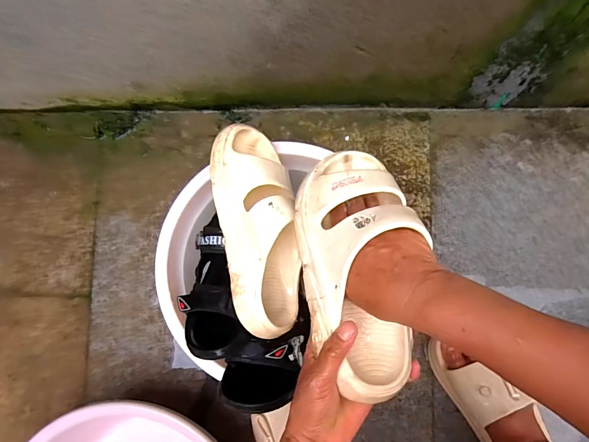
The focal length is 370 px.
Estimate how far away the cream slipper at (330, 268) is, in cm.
37.3
